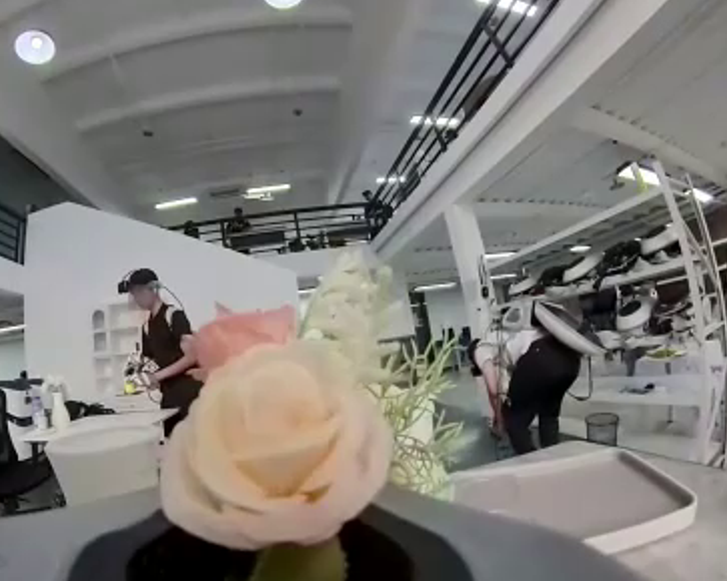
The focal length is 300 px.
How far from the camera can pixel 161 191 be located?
22.865 ft

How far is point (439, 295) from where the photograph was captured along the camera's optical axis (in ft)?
26.12

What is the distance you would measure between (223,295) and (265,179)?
18.624ft

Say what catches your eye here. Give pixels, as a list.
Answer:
- peach rose (275,443)

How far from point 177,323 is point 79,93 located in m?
5.94

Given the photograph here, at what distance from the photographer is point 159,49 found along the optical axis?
3745 mm

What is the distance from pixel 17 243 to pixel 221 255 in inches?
141.79

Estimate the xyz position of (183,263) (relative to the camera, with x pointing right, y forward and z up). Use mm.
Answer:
(-2216, 3345, 389)

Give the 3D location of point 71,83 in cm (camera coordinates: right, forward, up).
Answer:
(-486.2, 332.0, 408.3)

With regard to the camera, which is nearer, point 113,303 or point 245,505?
point 245,505

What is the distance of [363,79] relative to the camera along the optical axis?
547.8cm

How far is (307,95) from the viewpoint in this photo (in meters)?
5.92

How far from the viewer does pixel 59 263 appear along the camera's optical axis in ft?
9.41

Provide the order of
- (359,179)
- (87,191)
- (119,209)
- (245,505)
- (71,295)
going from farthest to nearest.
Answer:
1. (359,179)
2. (119,209)
3. (87,191)
4. (71,295)
5. (245,505)

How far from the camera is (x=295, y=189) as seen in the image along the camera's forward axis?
8740 mm

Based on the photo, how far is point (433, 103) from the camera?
12.519ft

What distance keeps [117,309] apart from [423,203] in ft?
13.50
